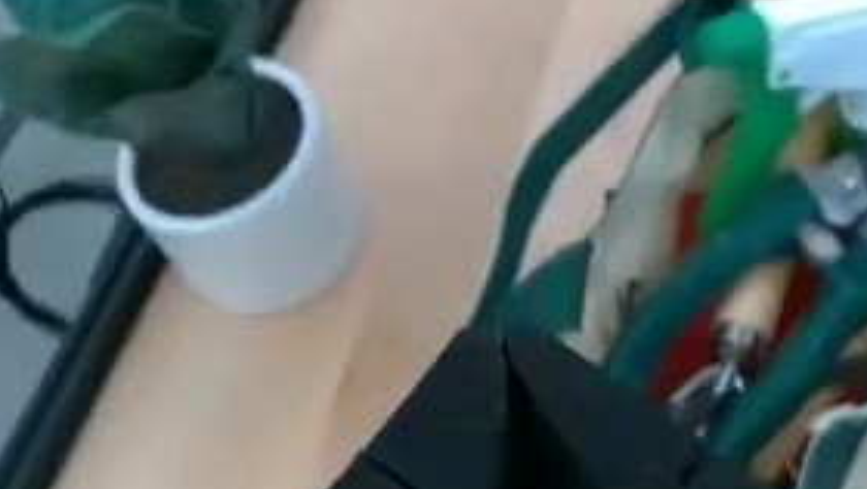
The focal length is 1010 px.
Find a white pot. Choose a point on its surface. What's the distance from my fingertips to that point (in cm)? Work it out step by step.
Where the fingertips would meet: pixel (488, 362), depth ≈ 11.0 cm
White pot: pixel (258, 255), depth ≈ 42.1 cm
Forward = object depth - fingertip depth = 42.1 - 11.0 = 31.1 cm
Right of the fingertips ≈ -6.7 cm
Down from the fingertips ≈ 0.9 cm
Total distance = √(forward² + right² + down²) = √(31.1² + (-6.7)² + 0.9²) = 31.8 cm
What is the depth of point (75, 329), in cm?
45.8
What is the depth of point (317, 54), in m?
0.549
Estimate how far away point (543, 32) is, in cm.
51.3
